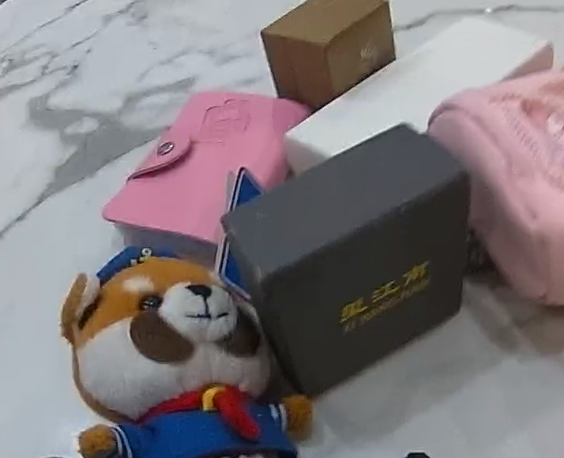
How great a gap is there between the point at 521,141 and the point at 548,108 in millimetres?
24

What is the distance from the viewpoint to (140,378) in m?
0.165

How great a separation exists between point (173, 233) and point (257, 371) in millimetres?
87

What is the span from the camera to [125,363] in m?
0.167

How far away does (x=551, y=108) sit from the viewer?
0.647 ft

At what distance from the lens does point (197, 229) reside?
244mm

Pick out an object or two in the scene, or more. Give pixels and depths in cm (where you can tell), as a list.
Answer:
- brown sailor-suited plush dog [193,397]: 16.5 cm
- grey cardboard box [352,256]

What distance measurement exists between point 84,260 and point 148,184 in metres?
0.058

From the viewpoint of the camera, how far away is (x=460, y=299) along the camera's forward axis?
0.212 m

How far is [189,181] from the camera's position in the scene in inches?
10.50

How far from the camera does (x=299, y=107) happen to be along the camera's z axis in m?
0.288

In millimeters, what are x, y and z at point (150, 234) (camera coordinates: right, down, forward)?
(-58, 1, 256)

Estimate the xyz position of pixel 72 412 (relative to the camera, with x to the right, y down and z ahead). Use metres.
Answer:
(-0.089, 0.075, 0.229)

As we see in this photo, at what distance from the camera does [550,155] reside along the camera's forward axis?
0.182m
